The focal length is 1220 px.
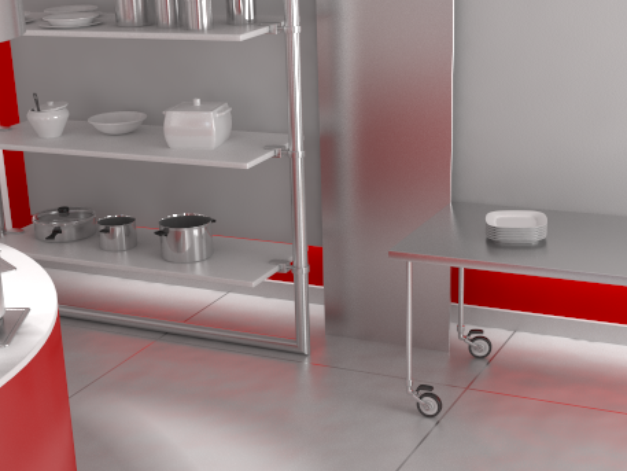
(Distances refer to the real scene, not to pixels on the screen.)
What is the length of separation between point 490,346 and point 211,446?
1392 mm

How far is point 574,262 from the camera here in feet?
14.4

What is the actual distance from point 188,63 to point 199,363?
1.37 meters

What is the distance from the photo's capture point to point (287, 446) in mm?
4551

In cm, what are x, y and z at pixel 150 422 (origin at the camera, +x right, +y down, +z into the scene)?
(-65, 74, 479)

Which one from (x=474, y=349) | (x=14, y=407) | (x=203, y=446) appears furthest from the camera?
(x=474, y=349)

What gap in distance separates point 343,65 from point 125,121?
112 cm

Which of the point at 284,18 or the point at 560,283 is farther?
the point at 560,283

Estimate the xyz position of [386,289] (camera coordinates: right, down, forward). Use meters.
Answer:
(0.32, 0.24, 5.43)

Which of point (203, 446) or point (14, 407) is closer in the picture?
point (14, 407)

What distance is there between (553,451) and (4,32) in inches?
97.1

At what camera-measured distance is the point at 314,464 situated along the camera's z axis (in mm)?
4409

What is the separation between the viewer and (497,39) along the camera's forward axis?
4.99 m

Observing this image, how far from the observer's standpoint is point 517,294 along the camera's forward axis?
5.58 m

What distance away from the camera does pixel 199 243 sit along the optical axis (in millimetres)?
5382

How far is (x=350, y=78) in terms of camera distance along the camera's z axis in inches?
206

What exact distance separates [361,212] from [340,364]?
67 cm

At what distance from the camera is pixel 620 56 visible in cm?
480

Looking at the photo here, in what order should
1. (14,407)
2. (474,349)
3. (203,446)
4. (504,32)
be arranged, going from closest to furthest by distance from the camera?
(14,407) → (203,446) → (504,32) → (474,349)

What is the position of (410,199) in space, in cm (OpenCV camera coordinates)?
(41, -15, 526)

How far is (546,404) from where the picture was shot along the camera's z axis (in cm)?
485

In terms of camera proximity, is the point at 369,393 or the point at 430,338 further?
the point at 430,338

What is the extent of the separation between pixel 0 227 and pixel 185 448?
6.40ft
